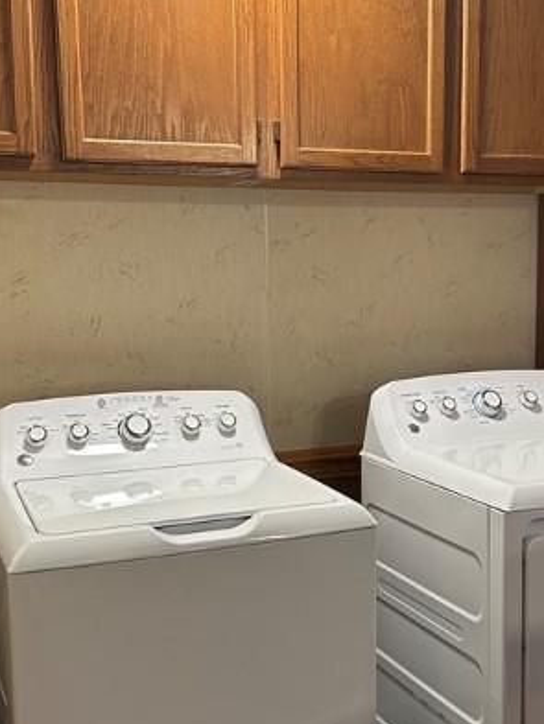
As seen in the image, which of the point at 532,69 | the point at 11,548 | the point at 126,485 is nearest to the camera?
the point at 11,548

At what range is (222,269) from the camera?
2.60m

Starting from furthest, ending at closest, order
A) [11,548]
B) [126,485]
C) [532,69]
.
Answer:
[532,69], [126,485], [11,548]

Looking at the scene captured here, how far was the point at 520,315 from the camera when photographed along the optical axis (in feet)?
9.68

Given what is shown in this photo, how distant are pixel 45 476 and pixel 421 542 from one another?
87 cm

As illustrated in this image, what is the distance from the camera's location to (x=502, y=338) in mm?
2935

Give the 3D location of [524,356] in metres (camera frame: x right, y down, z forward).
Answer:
(0.78, -0.02, 2.97)

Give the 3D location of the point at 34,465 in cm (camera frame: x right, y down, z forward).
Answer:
(-52, 23, 216)

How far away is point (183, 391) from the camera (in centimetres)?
240

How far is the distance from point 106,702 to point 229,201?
1.37m

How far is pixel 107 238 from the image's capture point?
8.17ft

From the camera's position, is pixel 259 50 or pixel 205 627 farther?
pixel 259 50

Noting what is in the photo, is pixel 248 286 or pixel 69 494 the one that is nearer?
pixel 69 494

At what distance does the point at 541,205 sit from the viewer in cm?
292

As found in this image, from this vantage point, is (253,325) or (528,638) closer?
(528,638)

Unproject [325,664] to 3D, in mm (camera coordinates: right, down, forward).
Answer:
(101, 567, 1816)

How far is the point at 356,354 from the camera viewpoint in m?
2.76

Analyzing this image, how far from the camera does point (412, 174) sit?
2.42 metres

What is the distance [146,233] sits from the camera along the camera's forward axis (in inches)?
99.4

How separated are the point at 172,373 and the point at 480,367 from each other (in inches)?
37.5

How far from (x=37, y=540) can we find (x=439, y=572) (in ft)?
3.16

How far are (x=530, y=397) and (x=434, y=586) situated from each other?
0.69m

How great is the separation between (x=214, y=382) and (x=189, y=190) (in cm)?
51
